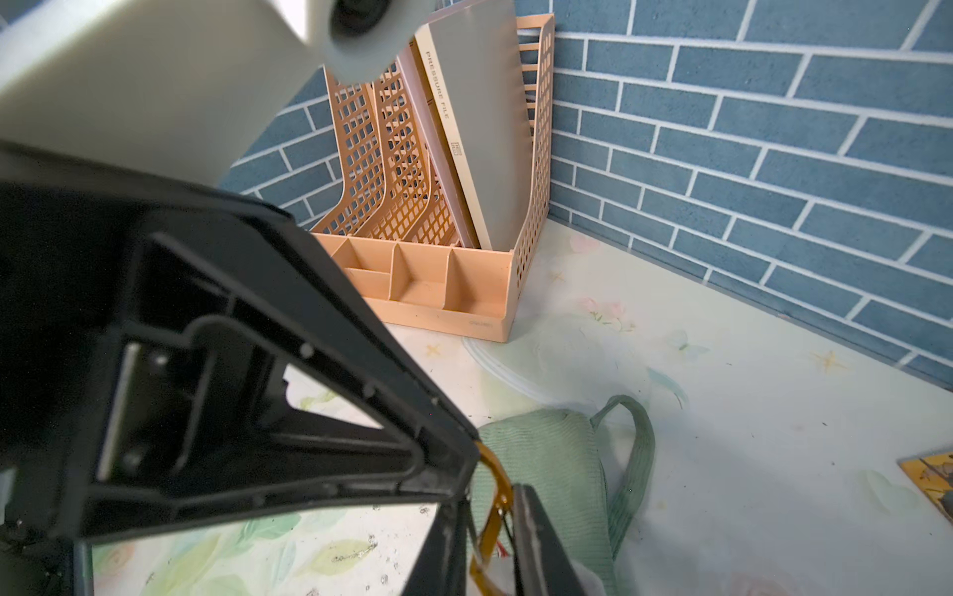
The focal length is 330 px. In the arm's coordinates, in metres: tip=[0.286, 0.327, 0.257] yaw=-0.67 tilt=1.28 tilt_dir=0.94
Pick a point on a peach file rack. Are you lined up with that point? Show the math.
Peach file rack: at (428, 284)
Where the gripper would land, going straight down: (483, 500)
Error right in the picture ≈ -0.100 m
Error up in the picture ≈ 0.339 m
Picture right, in the arm's axes = (cos(yaw), sin(yaw)) = (cos(-0.67), sin(-0.67)) = (0.784, -0.621)
Picture up, in the arm's axes = (-sin(yaw), cos(yaw)) = (0.621, 0.784)
Move = error right × picture right + error up × picture up = -0.100 × (0.784, -0.621) + 0.339 × (0.621, 0.784) = (0.132, 0.328) m
Goal = tip + move = (0.286, 0.327) + (0.132, 0.328) = (0.418, 0.655) m
Length of the move = √(0.132² + 0.328²) = 0.354 m
Lined up (within 0.02 m)? 0.354 ≥ 0.02, so no
